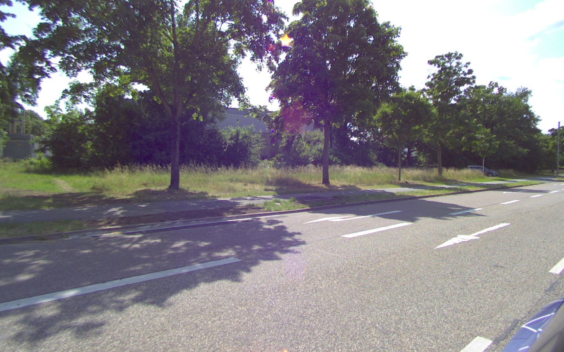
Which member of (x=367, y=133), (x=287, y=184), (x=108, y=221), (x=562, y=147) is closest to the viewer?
(x=108, y=221)

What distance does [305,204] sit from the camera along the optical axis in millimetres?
11864

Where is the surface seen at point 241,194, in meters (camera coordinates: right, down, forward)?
(-1.83, 0.79, 14.77)

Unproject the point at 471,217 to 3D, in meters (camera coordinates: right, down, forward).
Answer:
(5.88, 1.25, 10.37)

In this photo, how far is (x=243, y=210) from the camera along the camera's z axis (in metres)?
10.5

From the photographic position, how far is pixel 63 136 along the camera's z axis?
2690 cm

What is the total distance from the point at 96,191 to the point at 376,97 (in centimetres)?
1522

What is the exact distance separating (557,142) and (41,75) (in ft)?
275

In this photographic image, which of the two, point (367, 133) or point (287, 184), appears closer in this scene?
point (287, 184)

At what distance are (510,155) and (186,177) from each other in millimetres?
54548

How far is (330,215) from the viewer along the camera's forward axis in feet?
34.1

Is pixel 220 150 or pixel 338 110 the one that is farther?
pixel 220 150

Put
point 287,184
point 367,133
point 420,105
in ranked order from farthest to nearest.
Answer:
point 367,133
point 420,105
point 287,184

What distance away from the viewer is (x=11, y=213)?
27.8ft

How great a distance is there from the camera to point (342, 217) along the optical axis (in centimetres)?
1000

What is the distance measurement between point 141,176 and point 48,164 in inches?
709

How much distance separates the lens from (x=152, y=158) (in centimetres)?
2655

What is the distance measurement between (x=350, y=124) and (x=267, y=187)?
29520 mm

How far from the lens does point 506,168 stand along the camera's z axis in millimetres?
63631

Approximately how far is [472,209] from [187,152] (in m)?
25.0

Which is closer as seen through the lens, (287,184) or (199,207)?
(199,207)

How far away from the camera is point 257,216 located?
32.7 feet

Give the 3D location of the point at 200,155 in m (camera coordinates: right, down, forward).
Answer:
(-8.15, -1.99, 32.10)
